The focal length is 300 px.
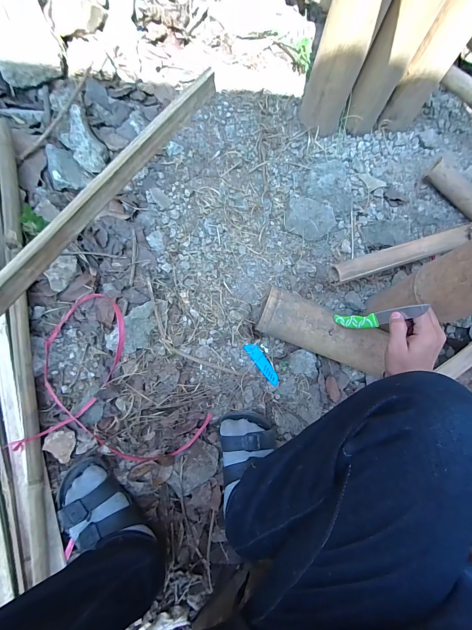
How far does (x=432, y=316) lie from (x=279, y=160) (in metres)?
0.487

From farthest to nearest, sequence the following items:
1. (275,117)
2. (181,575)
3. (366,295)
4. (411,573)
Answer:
(275,117)
(366,295)
(181,575)
(411,573)

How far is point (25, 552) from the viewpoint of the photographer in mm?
479

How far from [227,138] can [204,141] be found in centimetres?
5.0

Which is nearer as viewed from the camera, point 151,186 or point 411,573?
point 411,573

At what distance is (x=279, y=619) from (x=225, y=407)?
0.319 metres

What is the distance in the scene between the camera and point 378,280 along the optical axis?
0.662 meters

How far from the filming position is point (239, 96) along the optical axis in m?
0.745

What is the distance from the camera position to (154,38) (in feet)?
2.484

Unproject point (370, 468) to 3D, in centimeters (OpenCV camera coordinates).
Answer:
(11.9, 13.7, 24.2)

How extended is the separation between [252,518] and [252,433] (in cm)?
14.4

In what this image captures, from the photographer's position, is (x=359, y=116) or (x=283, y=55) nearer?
(x=359, y=116)

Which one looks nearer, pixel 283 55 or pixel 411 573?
pixel 411 573

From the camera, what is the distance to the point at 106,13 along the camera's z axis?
28.93 inches

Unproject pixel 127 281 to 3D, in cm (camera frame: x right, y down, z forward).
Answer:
(-21.0, -5.9, 63.1)

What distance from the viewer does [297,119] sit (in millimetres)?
724

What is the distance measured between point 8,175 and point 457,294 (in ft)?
2.552

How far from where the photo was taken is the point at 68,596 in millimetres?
329

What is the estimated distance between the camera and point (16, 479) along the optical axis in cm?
50.0

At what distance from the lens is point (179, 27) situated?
76.9 centimetres

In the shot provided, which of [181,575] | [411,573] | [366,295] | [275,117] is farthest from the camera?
[275,117]

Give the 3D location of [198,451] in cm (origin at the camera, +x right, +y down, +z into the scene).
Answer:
(-7.0, 26.8, 56.3)

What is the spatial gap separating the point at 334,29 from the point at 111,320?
621mm
